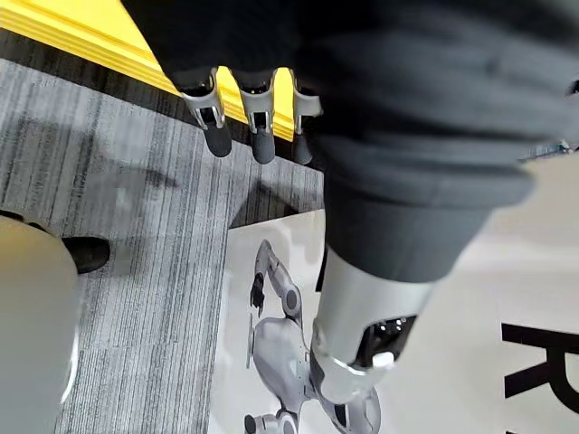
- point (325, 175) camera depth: 67 mm
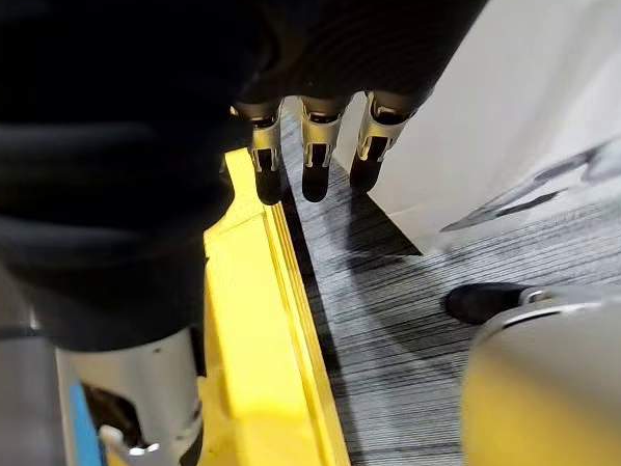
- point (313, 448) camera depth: 376 mm
